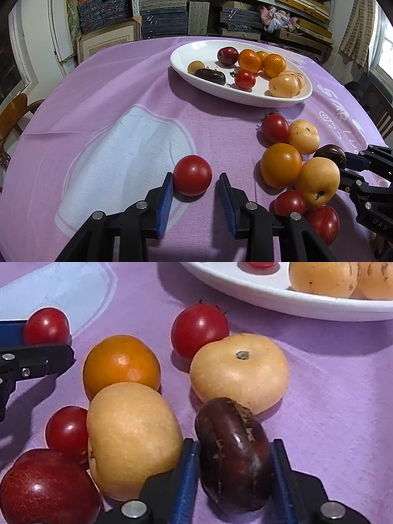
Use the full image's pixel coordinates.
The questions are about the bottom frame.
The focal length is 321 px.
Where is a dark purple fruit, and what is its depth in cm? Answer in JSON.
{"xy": [234, 456], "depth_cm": 10.4}
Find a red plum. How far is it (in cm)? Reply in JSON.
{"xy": [49, 492], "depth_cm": 9.3}
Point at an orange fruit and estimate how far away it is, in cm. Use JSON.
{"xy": [121, 365], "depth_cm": 13.4}
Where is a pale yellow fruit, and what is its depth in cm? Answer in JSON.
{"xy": [133, 440], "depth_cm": 10.1}
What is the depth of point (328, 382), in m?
0.164
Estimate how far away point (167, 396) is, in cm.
16.5
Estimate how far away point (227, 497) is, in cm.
10.5
